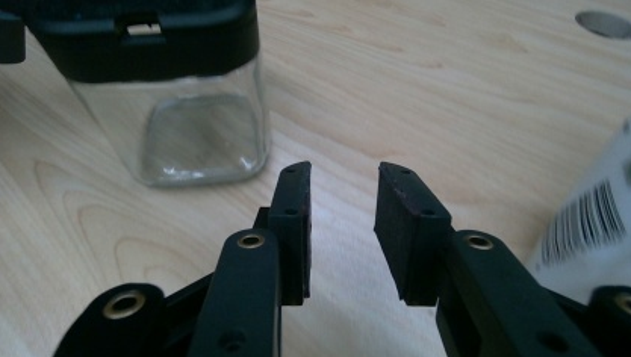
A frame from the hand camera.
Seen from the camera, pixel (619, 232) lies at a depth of 4.1 inches.
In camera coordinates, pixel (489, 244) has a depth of 2.6 inches.
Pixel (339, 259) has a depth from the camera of 5.8 inches.
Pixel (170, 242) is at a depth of 5.9 inches.
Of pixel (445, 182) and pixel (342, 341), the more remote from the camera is pixel (445, 182).
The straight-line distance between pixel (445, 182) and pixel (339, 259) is 2.9 inches.
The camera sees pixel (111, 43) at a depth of 4.0 inches.
